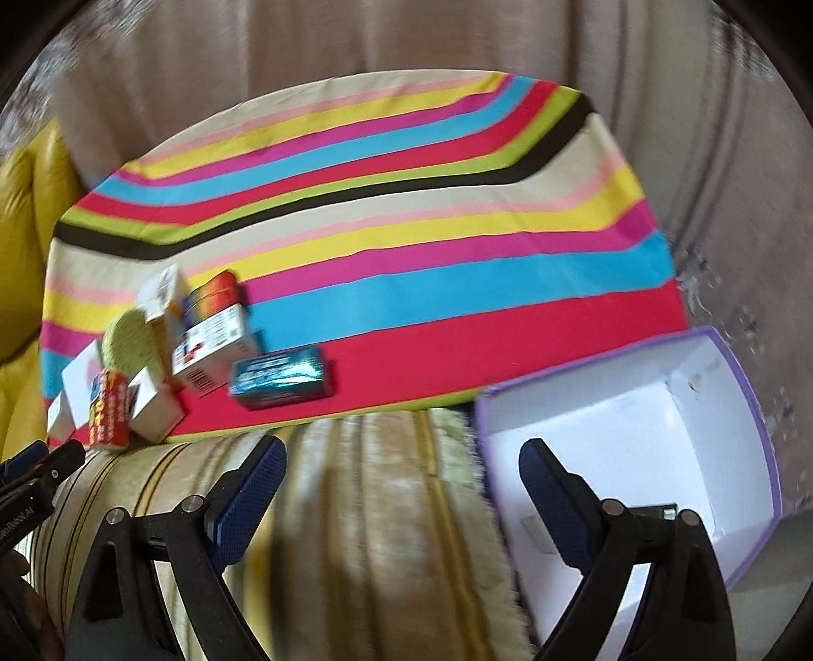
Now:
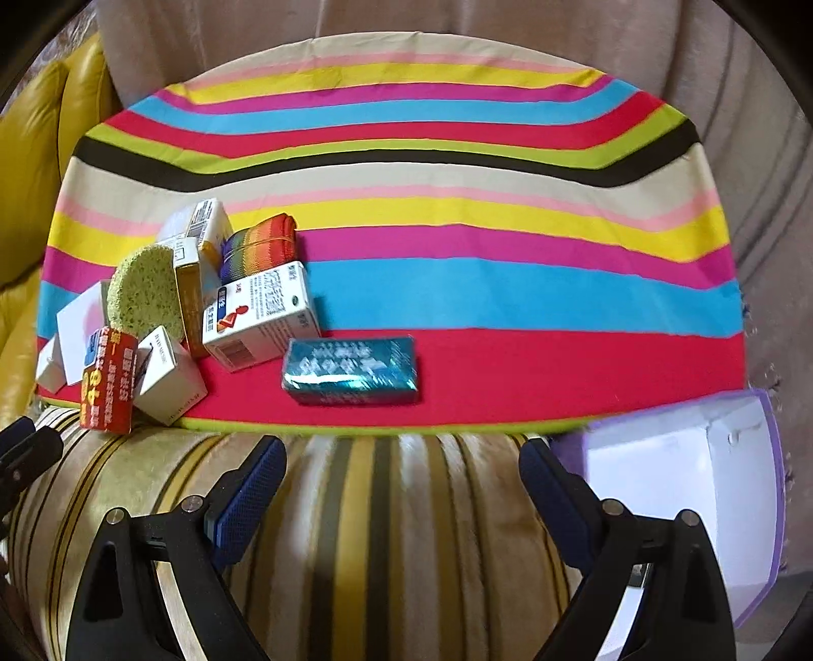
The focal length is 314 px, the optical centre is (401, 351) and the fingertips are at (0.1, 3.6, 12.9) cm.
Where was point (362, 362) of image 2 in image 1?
[281, 369]
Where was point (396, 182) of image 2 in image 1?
[318, 225]
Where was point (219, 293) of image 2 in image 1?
[183, 336]
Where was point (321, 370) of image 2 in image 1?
[254, 379]
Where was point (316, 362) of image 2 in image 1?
[250, 374]
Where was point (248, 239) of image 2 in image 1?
[202, 294]
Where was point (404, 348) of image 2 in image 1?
[312, 354]
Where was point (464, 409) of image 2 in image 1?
[368, 395]
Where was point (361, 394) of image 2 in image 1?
[287, 394]
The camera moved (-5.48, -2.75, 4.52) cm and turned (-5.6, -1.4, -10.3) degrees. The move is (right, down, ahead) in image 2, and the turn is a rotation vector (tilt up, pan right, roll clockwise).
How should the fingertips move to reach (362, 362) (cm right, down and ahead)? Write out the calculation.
In image 1: (281, 369)
Lens distortion: too large to triangulate
Estimated depth ~ 15.7 cm
Right of the camera = (x - centre x) * depth / focal length = (362 - 401) * 15.7 / 314 = -1.9 cm
Down from the camera = (y - centre y) * depth / focal length = (362 - 351) * 15.7 / 314 = 0.5 cm
From the fingertips = (right, down, depth) - fingertips = (-1.9, 0.5, 15.7) - (0.1, 3.6, 12.9) = (-2.0, -3.1, 2.8) cm
Would the fingertips close on that exact spot? no
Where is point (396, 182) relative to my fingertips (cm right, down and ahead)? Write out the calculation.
In image 1: (318, 225)
Lens distortion: too large to triangulate
Estimated depth ~ 28.7 cm
Right of the camera ~ -0.5 cm
Down from the camera ~ -17.2 cm
From the fingertips = (right, down, depth) - fingertips = (-0.5, -17.2, 28.7) - (0.1, 3.6, 12.9) = (-0.6, -20.8, 15.8) cm
Would the fingertips close on that exact spot? no
